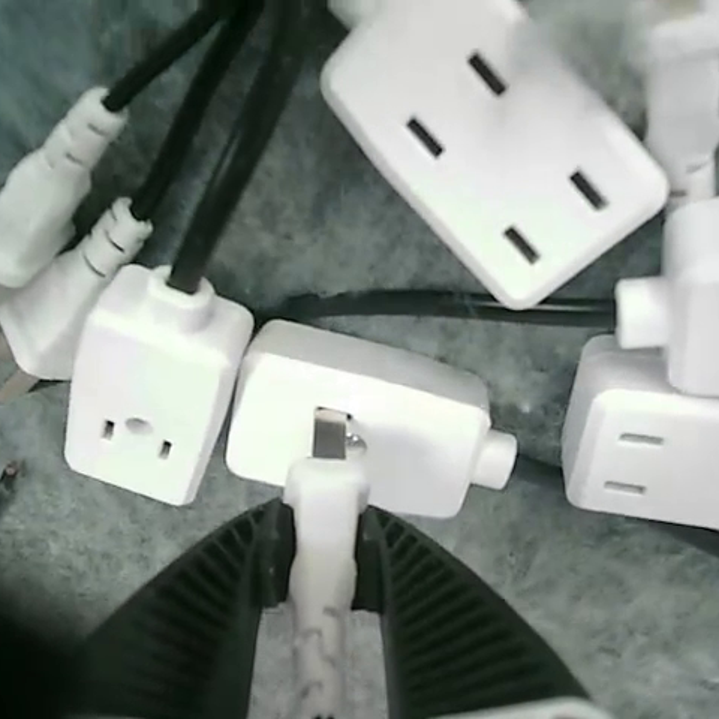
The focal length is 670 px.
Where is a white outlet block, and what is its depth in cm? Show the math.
Position in the image: (375, 424)
Edges: (236, 393), (515, 457)
Size in the image = sqrt((515 - 236)**2 + (457 - 393)**2) = 286 px
True size ~ 6.1 cm
Depth = focal length * true size / size in the image = 670 * 6.1 / 286 = 14.3 cm
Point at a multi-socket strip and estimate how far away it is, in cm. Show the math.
Position in the image: (495, 143)
Edges: (409, 203), (567, 65)
Size in the image = sqrt((567 - 409)**2 + (203 - 65)**2) = 210 px
True size ~ 3.3 cm
Depth = focal length * true size / size in the image = 670 * 3.3 / 210 = 10.5 cm
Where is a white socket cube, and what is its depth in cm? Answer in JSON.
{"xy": [150, 393], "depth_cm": 13.8}
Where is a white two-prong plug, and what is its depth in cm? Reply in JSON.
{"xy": [319, 559], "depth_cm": 11.6}
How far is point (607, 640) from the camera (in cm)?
18.1
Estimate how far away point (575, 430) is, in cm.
13.8
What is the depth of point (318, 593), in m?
0.11
